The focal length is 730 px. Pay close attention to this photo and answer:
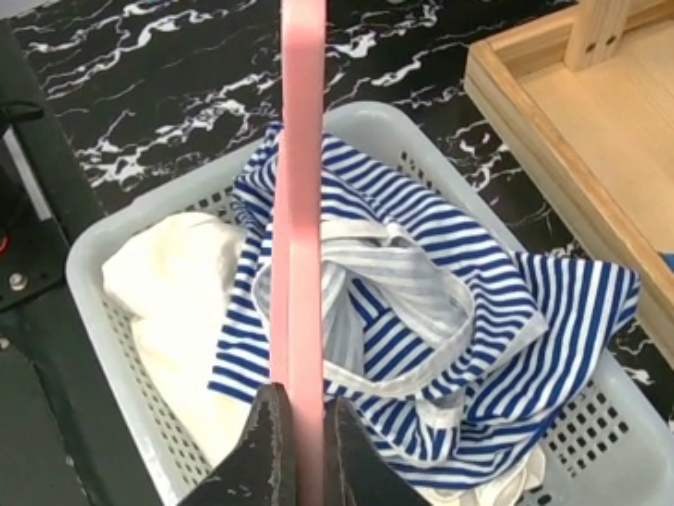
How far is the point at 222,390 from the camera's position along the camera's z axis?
414 millimetres

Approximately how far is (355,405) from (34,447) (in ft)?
0.854

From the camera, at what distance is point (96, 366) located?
551 mm

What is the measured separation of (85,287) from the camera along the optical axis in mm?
474

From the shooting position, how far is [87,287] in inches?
18.66

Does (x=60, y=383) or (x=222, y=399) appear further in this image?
(x=60, y=383)

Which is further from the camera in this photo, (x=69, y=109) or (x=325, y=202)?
(x=69, y=109)

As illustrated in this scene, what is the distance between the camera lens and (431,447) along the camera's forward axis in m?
0.401

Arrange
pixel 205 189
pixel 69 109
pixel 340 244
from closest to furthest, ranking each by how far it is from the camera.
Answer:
pixel 340 244
pixel 205 189
pixel 69 109

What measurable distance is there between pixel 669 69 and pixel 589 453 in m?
0.399

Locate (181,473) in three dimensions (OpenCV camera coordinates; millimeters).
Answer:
(-91, 130, 413)

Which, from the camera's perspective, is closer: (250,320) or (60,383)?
(250,320)

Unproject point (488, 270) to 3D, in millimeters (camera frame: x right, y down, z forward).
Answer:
(92, 11, 445)

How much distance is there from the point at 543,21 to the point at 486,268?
0.313 metres

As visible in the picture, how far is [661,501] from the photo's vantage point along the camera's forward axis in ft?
1.245

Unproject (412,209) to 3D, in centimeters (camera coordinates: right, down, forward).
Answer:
(4.9, -2.7, 47.2)

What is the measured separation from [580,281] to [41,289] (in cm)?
41.6

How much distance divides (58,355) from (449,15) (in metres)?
0.493

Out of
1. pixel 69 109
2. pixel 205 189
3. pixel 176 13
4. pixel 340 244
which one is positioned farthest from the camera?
pixel 176 13

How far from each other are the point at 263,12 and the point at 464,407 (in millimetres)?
498

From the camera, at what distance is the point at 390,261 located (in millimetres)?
402

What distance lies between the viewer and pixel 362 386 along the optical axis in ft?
1.265

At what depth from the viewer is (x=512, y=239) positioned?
465mm
